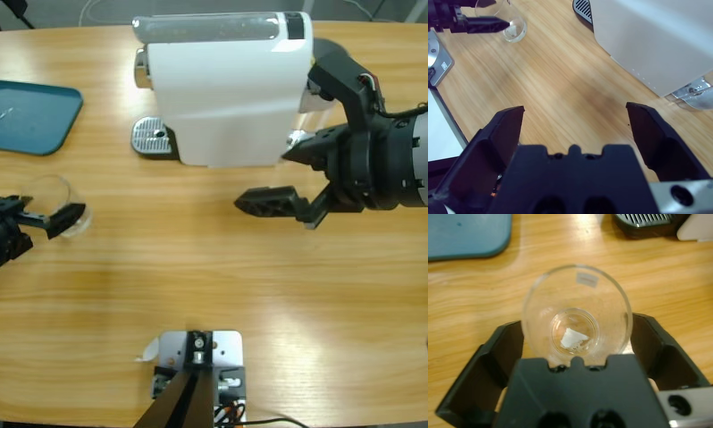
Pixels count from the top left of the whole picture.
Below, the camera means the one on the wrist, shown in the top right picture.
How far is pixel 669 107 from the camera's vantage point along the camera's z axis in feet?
0.766

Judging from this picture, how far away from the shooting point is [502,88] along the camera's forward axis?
13.01 inches

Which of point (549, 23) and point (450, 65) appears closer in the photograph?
point (549, 23)

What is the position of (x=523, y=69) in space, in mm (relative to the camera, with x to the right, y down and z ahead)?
(-111, -88, 323)

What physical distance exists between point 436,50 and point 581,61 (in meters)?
0.426

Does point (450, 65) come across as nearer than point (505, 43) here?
No

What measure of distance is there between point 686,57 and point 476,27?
1.047 ft

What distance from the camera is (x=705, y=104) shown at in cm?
18.3

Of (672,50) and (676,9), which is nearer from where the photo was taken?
(676,9)

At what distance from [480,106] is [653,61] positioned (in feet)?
1.244

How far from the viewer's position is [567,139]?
0.889ft

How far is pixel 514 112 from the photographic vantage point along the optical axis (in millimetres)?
101

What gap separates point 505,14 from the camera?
27.5cm

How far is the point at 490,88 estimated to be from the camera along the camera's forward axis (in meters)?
0.340

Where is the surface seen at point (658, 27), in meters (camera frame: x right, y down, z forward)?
(0.090, -0.080, 0.135)

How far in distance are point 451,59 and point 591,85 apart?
406 mm

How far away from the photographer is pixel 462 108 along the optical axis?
35.5 cm

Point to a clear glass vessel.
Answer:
(696, 95)
